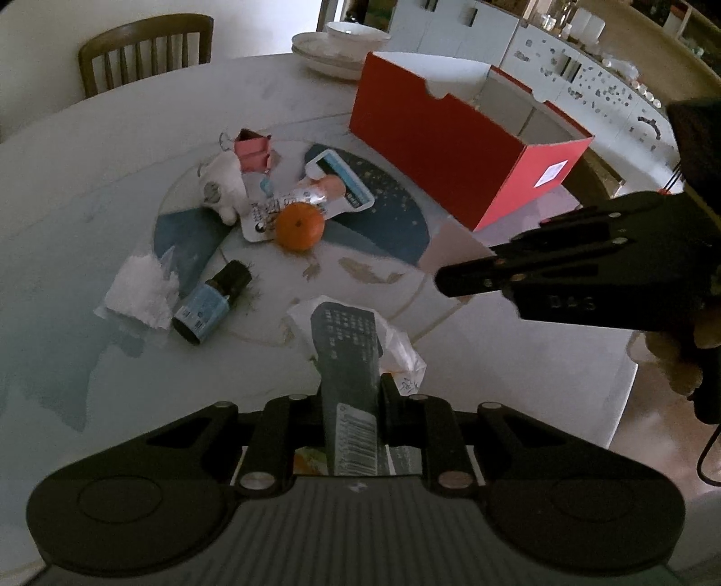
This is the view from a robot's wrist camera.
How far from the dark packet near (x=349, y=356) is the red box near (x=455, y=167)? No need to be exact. 252 mm
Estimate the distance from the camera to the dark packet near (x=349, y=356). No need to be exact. 117 mm
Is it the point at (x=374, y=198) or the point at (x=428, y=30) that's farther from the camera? The point at (x=428, y=30)
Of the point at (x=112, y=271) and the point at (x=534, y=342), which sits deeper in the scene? The point at (x=534, y=342)
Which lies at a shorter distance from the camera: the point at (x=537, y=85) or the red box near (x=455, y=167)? The red box near (x=455, y=167)
